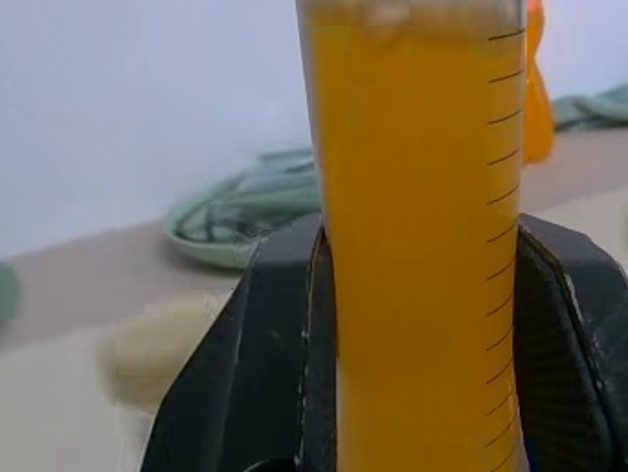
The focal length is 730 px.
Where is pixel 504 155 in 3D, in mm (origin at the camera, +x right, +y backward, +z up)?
(21, -80, 9)

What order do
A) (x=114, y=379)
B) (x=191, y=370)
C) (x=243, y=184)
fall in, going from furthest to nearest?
1. (x=243, y=184)
2. (x=114, y=379)
3. (x=191, y=370)

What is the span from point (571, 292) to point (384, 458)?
0.122 ft

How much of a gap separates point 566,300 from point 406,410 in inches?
1.08

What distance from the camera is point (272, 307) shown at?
75 millimetres

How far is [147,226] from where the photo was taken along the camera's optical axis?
2.046ft

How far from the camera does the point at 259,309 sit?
7.5cm

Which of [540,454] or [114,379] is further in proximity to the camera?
[114,379]

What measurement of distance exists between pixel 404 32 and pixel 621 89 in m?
0.710

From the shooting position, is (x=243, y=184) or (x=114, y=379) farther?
(x=243, y=184)

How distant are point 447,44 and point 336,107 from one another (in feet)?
0.046

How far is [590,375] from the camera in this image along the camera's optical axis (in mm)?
64

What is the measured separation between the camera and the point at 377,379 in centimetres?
9.2

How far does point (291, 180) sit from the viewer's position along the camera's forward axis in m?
0.544

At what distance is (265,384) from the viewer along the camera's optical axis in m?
0.065

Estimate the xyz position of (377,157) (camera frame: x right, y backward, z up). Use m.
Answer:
(0.007, -0.079, 0.009)

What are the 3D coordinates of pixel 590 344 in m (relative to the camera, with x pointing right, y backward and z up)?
(0.025, -0.066, -0.010)

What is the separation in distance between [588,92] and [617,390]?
724 mm

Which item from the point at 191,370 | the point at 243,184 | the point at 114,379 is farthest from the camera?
the point at 243,184

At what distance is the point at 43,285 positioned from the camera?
21.29 inches

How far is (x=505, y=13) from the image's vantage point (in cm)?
7.5
